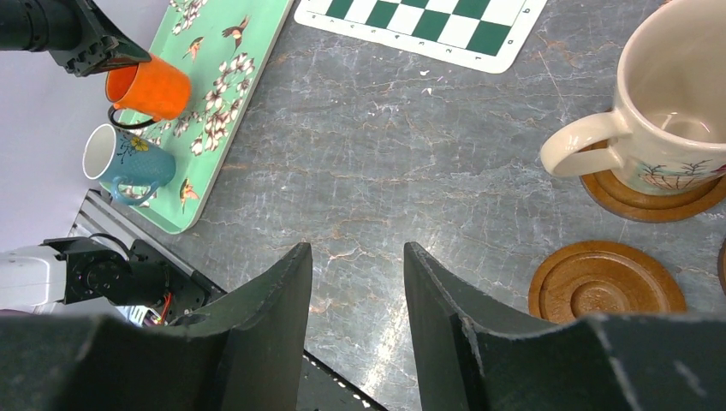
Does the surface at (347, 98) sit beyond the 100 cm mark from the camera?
no
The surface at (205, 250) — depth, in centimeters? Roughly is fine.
53 cm
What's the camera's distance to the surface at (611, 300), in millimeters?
299 mm
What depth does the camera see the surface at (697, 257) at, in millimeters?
285 mm
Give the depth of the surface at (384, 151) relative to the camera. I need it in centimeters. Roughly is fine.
43 cm
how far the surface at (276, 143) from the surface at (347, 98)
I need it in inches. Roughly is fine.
5 in
